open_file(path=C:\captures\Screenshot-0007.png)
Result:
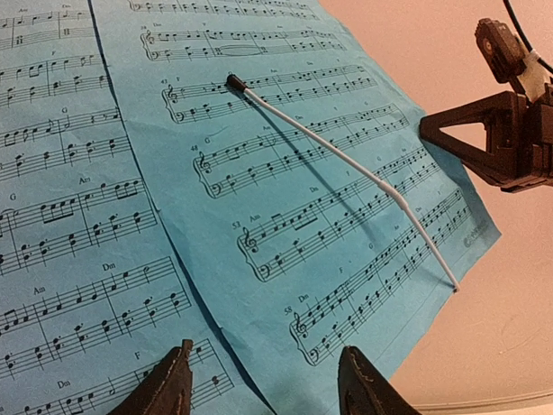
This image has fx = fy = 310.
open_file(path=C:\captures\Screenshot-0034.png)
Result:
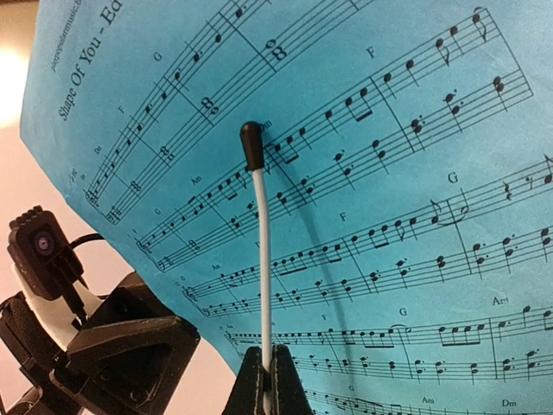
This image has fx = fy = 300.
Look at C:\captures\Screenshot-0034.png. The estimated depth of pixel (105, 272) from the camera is 555 millimetres.
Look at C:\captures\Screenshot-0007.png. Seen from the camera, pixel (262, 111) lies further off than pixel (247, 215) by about 27 millimetres.
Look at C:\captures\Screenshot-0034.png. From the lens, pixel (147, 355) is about 141 millimetres away.
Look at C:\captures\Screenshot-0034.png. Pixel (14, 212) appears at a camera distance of 474 millimetres.
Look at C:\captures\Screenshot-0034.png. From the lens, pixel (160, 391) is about 129 millimetres away.
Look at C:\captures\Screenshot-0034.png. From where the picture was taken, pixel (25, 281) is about 133 millimetres away.
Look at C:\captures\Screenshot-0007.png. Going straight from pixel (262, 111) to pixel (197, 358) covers 130 millimetres.
